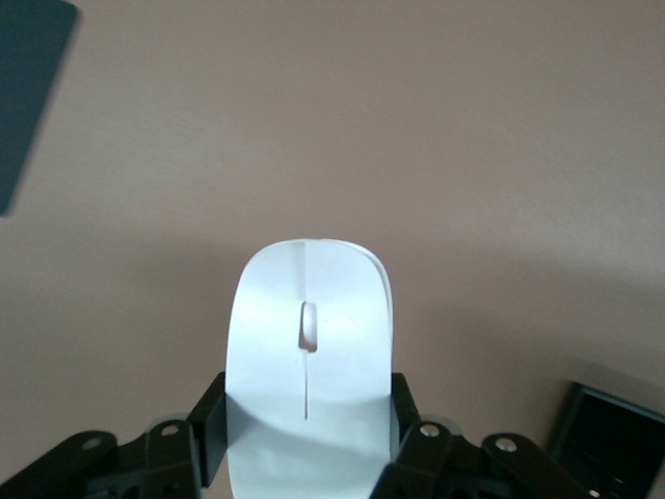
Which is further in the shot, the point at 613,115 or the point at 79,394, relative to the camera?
the point at 79,394

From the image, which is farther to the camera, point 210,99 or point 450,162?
point 210,99

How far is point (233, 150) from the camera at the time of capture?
34.7cm

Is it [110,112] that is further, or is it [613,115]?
[110,112]

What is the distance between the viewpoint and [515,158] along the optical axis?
1.047 feet

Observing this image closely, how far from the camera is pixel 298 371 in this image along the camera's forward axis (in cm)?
13.7

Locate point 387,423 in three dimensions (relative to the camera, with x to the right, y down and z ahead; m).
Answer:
(0.018, 0.058, 0.138)

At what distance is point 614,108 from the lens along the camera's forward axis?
1.017ft

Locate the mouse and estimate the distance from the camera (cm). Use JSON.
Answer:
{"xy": [309, 355], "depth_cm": 13.6}

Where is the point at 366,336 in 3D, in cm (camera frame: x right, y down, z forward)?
(1.0, 2.8, 13.6)

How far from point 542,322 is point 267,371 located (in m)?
0.260

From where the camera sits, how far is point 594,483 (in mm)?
302

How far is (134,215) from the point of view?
35.8 cm

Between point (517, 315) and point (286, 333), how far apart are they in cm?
24.4

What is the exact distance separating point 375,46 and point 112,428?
15.99 inches

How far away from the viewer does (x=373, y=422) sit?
13.7 cm

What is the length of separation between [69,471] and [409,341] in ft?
0.870

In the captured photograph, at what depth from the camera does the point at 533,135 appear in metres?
0.317
